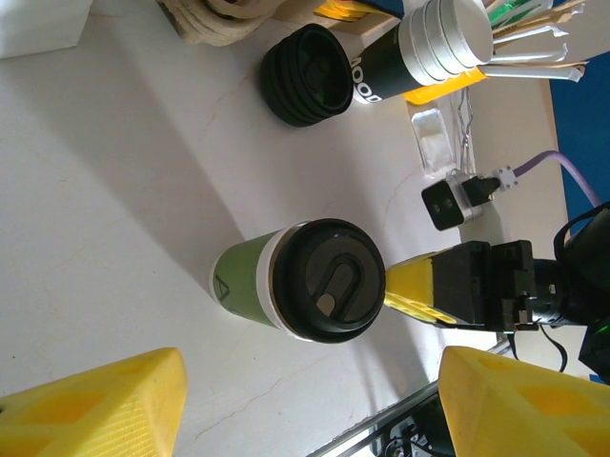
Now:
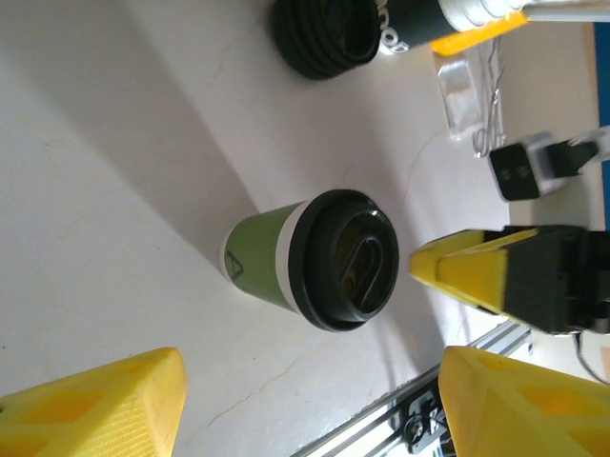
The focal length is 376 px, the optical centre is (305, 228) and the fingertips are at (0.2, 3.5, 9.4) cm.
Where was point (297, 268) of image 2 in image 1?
[277, 286]
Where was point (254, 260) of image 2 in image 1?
[238, 281]
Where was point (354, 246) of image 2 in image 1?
[332, 265]
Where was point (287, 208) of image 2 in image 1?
[268, 235]
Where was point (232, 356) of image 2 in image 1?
[218, 374]
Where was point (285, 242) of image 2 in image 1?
[264, 263]
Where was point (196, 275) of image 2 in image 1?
[187, 297]
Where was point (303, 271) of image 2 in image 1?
[283, 289]
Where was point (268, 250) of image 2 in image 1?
[250, 271]
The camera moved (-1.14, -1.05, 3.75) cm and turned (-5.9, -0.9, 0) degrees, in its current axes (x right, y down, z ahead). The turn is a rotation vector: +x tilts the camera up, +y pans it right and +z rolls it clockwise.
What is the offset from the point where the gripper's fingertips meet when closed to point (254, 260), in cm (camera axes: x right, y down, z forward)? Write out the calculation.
Match in image 1: (238, 281)
Lens distortion: small
Corrected for the turn = (238, 281) rotated by (5.9, 0.9, 0) degrees = (245, 242)
Disparity in y = 242 - 260 = -18 px
Pixels from centre = 242 - 228 = 14 px
Depth = (focal length * move down - pixels from centre * move ahead) / disparity = (376 * (-1.05) - 14 * 3.75) / (-18) = (-394.8 - 52.5) / (-18) = -447.3 / (-18) = 24.9 cm
Right of the camera = (x - centre x) * depth / focal length = (254 - 305) * 24.9 / 376 = -3.4 cm
Down from the camera = (y - centre y) * depth / focal length = (260 - 228) * 24.9 / 376 = 2.1 cm
Offset = (right, down, depth) - fingertips = (-3.4, 2.1, 24.9) - (0.2, 3.5, 9.4) = (-3.6, -1.4, 15.5) cm
If I closed now, would that point be between the fingertips? no
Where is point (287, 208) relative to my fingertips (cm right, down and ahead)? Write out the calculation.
Match in image 1: (268, 235)
Lens distortion: small
Corrected for the turn = (268, 235) rotated by (5.9, 0.9, 0) degrees = (274, 196)
Disparity in x = 274 - 287 = -13 px
Pixels from centre = 274 - 305 = -31 px
Depth = (focal length * move right - pixels from centre * move ahead) / disparity = (376 * (-1.14) - (-31) * 3.75) / (-13) = (-428.64 - (-116.25)) / (-13) = -312.39 / (-13) = 24.0 cm
Right of the camera = (x - centre x) * depth / focal length = (287 - 305) * 24.0 / 376 = -1.1 cm
Down from the camera = (y - centre y) * depth / focal length = (208 - 228) * 24.0 / 376 = -1.3 cm
Offset = (right, down, depth) - fingertips = (-1.1, -1.3, 24.0) - (0.2, 3.5, 9.4) = (-1.3, -4.8, 14.6) cm
If I closed now, would that point be between the fingertips? no
